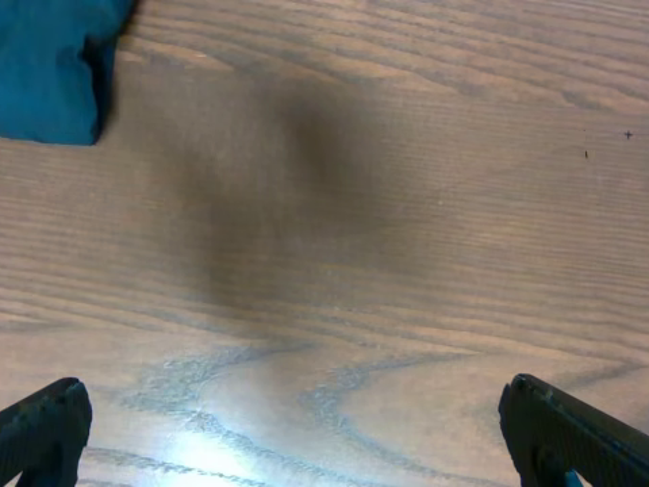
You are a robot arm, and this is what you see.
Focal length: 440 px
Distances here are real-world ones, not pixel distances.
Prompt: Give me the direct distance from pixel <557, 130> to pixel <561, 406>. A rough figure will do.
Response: 12in

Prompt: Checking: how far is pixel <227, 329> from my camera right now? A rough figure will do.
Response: 10in

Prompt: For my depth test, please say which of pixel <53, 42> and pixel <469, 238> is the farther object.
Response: Pixel <469, 238>

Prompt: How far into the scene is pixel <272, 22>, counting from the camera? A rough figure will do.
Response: 12in

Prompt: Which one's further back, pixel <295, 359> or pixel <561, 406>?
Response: Pixel <295, 359>

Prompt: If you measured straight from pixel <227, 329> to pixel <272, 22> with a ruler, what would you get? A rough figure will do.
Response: 9in

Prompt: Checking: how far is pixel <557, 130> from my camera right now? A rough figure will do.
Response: 13in

